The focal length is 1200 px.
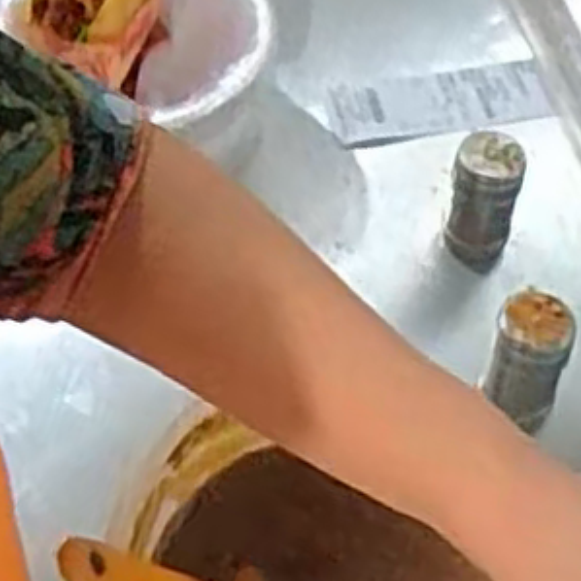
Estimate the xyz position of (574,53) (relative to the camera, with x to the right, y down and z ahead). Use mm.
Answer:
(206, -173, 870)

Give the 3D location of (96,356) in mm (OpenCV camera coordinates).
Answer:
(-112, 38, 690)

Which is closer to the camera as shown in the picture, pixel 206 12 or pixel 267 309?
pixel 267 309

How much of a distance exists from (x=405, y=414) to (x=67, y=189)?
0.136 meters

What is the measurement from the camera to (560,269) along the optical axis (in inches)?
30.38

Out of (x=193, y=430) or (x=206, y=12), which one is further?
(x=206, y=12)

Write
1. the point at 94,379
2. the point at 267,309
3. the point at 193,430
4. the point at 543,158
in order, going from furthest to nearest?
the point at 543,158, the point at 94,379, the point at 193,430, the point at 267,309

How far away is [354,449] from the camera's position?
15.63 inches

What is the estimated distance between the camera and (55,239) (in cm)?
40.7

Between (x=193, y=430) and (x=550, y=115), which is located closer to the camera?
(x=193, y=430)

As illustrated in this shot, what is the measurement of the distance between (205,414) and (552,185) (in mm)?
370

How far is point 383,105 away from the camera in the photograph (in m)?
0.855

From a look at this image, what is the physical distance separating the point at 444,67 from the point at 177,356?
51.1 cm

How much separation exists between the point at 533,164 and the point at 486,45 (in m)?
0.132

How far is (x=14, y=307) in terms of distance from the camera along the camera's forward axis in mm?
461

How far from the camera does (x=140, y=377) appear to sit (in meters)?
0.697

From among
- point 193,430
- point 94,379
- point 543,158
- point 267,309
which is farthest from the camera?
point 543,158

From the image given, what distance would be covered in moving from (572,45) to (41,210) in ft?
1.890

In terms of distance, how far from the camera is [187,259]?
1.373 ft

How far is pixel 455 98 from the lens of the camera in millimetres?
862

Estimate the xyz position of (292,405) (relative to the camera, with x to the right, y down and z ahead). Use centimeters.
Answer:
(0.0, 3.8, 41.2)

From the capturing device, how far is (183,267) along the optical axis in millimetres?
421

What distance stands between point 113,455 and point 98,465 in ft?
0.033
